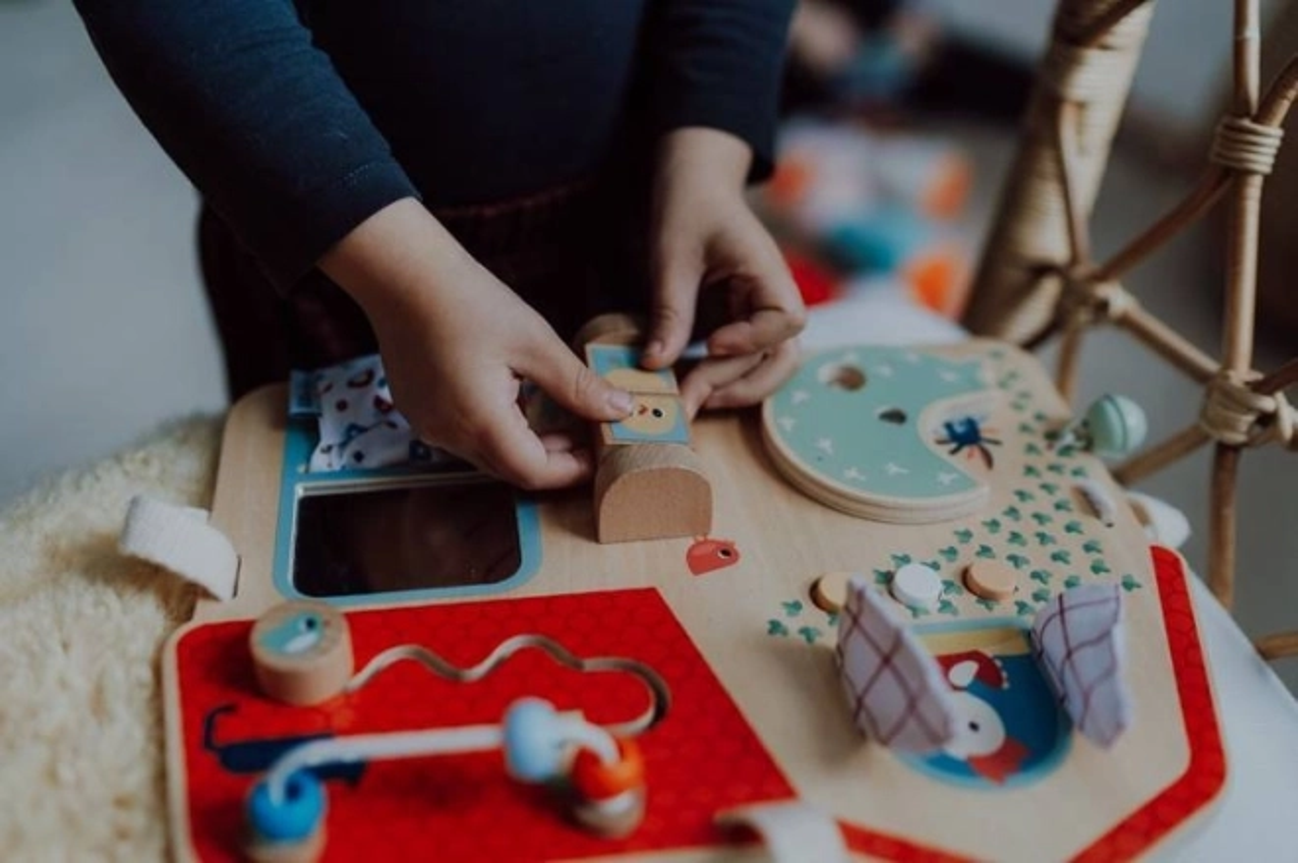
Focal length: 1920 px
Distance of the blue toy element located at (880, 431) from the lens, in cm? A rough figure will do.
approximately 80cm
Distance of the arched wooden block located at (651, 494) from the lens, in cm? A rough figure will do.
approximately 73cm
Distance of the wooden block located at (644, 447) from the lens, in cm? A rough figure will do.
approximately 73cm
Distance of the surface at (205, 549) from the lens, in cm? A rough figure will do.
approximately 70cm
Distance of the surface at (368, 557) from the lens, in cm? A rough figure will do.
approximately 75cm
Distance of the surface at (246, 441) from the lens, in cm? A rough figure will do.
approximately 79cm
